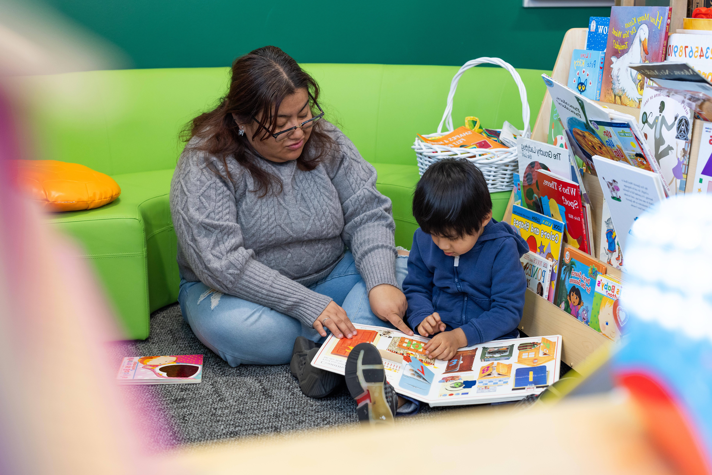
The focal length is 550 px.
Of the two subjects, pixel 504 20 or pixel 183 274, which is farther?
pixel 504 20

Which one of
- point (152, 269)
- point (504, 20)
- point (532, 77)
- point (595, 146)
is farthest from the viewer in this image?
point (504, 20)

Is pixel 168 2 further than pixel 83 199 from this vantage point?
Yes

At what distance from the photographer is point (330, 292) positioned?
1705mm

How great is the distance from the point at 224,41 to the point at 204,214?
1596 mm

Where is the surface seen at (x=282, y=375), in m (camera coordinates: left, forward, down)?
(0.21, 1.55, 0.39)

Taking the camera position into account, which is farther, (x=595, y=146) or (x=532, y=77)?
(x=532, y=77)

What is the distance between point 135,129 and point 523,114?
4.99 feet

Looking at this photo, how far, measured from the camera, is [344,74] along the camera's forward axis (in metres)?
2.51

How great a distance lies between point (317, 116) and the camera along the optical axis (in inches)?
57.8

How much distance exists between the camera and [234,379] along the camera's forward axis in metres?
1.54

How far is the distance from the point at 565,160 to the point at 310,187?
2.31 ft

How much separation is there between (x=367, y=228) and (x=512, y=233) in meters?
0.46

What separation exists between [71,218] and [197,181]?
43cm

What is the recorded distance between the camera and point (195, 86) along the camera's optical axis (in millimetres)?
2367

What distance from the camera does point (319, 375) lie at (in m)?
1.40

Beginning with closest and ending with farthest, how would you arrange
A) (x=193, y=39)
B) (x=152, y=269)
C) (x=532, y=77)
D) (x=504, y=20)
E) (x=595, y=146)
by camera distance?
(x=595, y=146)
(x=152, y=269)
(x=532, y=77)
(x=193, y=39)
(x=504, y=20)

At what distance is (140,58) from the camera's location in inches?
103

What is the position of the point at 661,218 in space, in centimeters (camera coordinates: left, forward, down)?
(-12, 22, -1)

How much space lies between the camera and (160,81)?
2.32 meters

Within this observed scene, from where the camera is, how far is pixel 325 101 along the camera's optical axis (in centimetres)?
248

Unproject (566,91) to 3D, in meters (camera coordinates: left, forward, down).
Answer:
(-0.46, 1.21, -0.32)

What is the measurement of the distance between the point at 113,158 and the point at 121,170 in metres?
0.06
